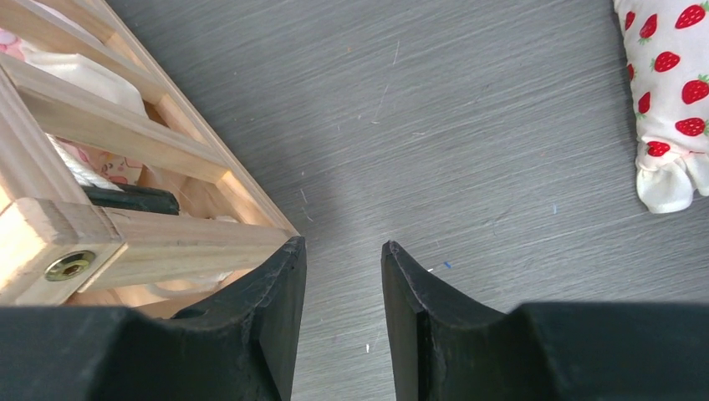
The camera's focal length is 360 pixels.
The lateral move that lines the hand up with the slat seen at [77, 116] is 12.3 centimetres left.
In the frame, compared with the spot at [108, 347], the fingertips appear higher.
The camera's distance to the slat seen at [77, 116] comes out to 16.6 centimetres.
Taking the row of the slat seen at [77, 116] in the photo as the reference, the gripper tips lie below it.
